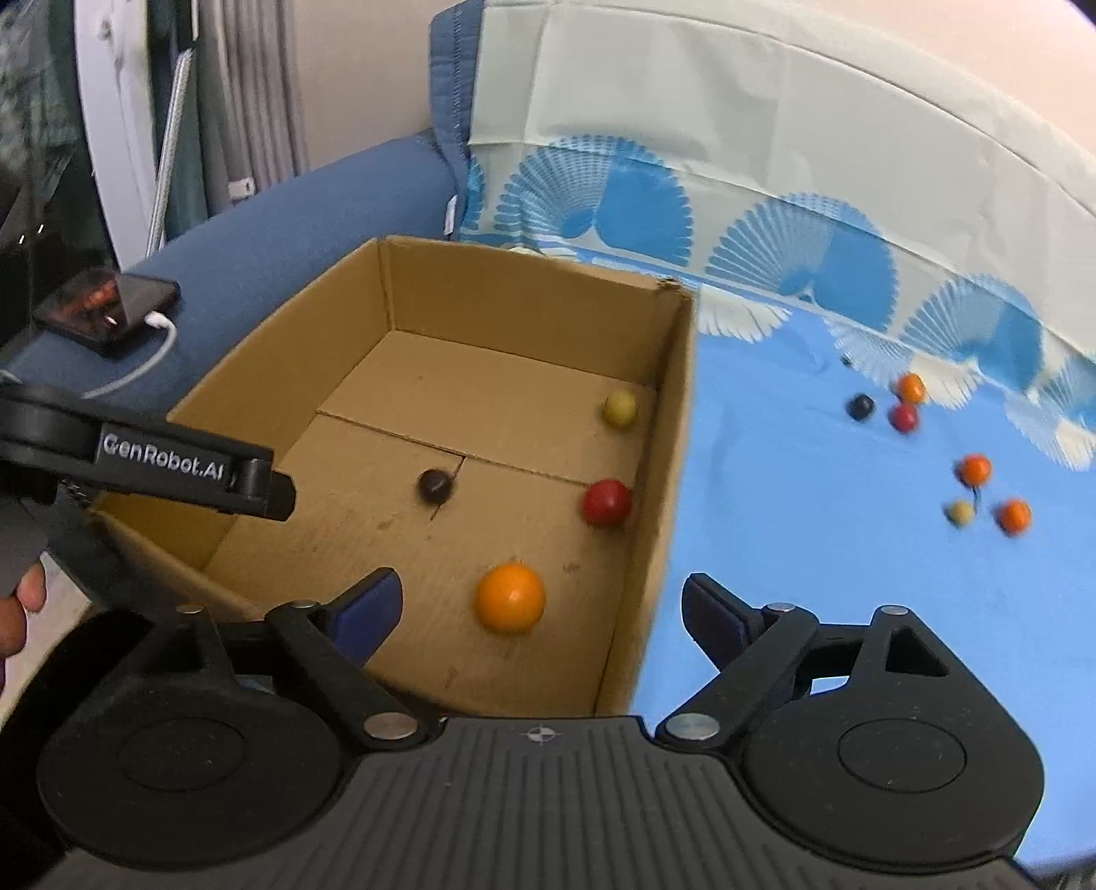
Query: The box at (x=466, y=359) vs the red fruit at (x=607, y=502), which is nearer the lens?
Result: red fruit
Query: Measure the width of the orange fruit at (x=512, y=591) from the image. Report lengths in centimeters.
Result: 3.7
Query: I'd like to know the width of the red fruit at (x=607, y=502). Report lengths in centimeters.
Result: 3.2
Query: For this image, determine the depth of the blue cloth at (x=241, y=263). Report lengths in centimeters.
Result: 35.1
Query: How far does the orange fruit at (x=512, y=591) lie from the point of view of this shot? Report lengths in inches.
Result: 10.3
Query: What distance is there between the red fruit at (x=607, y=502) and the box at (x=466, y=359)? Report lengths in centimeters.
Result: 20.4
